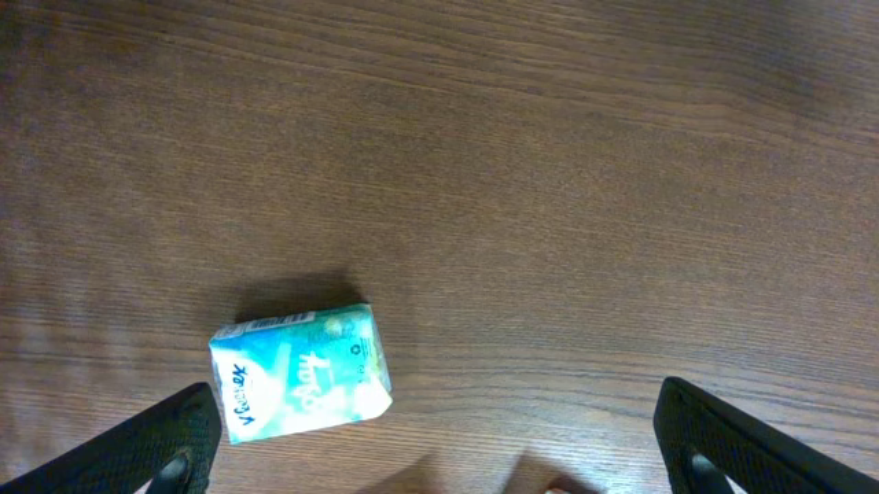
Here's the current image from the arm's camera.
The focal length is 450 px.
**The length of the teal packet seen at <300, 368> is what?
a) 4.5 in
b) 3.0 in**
b

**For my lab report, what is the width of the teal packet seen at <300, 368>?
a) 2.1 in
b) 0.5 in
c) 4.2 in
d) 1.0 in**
a

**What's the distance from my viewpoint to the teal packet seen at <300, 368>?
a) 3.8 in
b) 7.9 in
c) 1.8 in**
b

